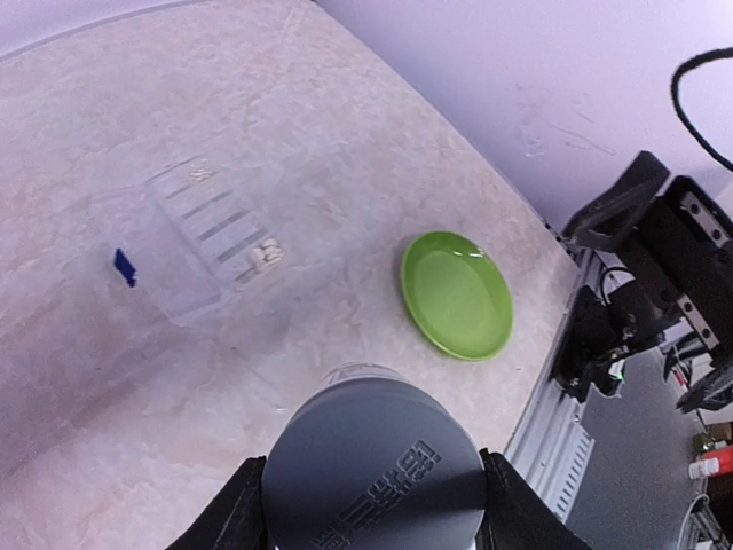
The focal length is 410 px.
pixel (622, 273) distance from lens:
25.5 inches.
camera depth of pixel (496, 16):
21.1 inches.
depth of pixel (459, 95):
25.8 inches.
pixel (383, 258) range from camera:
16.3 inches.
